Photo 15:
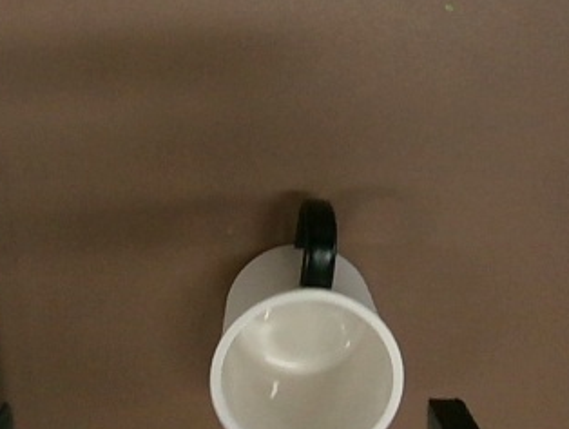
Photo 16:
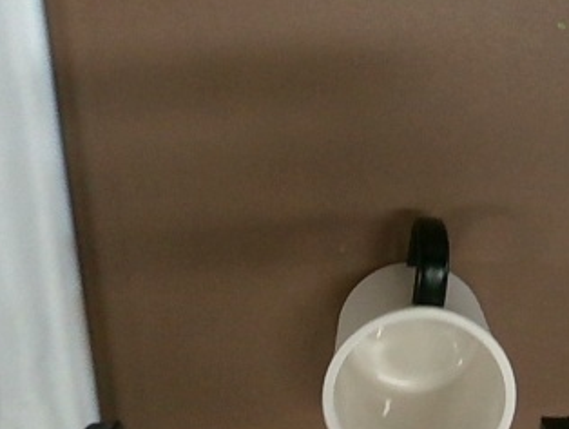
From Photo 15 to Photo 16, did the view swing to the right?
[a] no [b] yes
[a] no
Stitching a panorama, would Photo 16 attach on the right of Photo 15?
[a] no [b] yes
[a] no
